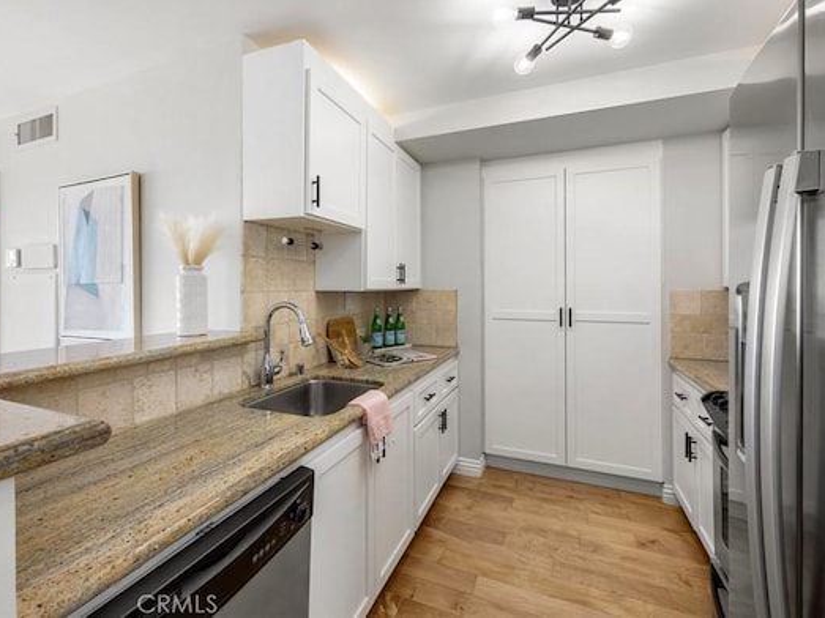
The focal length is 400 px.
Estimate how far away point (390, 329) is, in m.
2.79
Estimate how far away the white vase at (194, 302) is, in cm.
156.9
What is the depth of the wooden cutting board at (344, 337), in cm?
244.7
